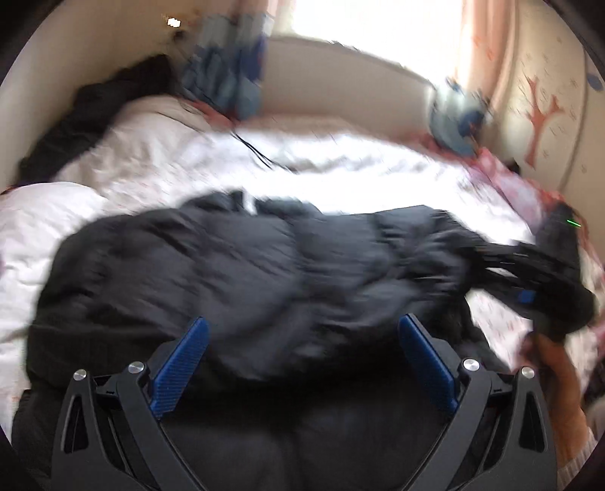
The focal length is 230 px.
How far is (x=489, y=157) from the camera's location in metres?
0.691

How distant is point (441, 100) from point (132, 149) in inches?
50.05

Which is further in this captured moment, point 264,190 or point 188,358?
point 264,190

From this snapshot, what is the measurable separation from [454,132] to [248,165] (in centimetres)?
103.7

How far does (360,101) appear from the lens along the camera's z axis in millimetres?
920

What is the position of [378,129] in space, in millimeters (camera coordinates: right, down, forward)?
(380, -628, 1009)

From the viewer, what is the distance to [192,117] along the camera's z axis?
641mm

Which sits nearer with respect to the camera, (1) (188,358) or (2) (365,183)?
(1) (188,358)

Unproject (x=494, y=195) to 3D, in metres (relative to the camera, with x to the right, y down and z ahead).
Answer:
(0.739, -0.229, 0.656)

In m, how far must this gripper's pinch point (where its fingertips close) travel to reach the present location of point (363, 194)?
0.466

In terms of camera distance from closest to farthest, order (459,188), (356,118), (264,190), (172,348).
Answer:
(172,348)
(264,190)
(459,188)
(356,118)

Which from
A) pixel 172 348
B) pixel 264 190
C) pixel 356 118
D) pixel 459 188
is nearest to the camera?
pixel 172 348

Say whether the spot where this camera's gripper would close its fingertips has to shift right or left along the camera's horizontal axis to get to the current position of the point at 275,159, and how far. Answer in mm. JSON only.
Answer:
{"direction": "left", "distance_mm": 74}

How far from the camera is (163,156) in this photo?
50.0 centimetres

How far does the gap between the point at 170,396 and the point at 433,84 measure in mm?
1385

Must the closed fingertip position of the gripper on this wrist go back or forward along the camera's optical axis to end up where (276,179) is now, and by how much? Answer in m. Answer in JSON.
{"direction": "forward", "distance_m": 0.392}

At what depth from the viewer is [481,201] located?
0.636m

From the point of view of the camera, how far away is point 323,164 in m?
0.606

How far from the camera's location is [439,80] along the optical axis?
2.457 feet

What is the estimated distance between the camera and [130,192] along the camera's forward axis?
40.0cm

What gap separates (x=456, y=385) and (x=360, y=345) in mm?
106

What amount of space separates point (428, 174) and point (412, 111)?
1.742 ft

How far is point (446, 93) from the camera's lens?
2.502 feet

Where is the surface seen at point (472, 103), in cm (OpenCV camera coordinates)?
(86.3, -77.1, 75.7)

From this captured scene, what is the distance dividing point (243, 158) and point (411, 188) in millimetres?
477

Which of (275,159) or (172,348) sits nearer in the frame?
(172,348)

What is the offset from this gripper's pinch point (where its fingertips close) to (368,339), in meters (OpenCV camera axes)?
(0.049, 0.029, 0.030)
